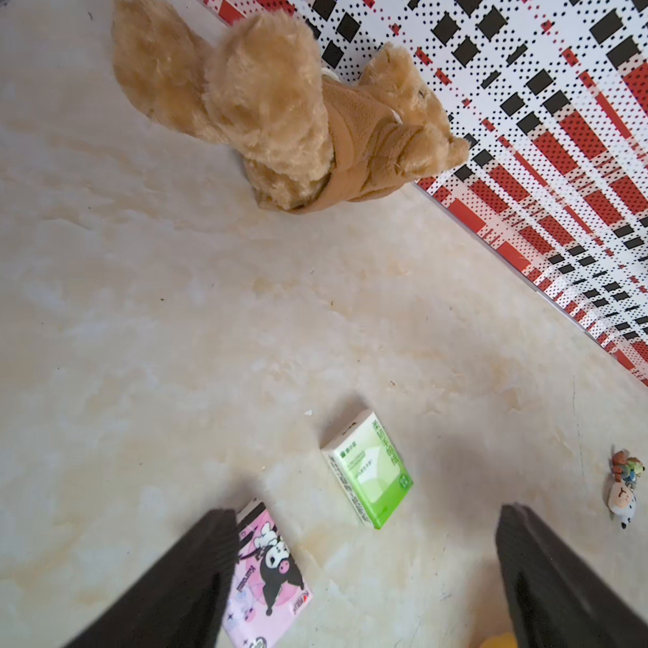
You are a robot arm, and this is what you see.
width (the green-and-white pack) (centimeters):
5
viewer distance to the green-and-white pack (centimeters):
30
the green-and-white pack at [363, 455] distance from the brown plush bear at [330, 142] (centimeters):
23
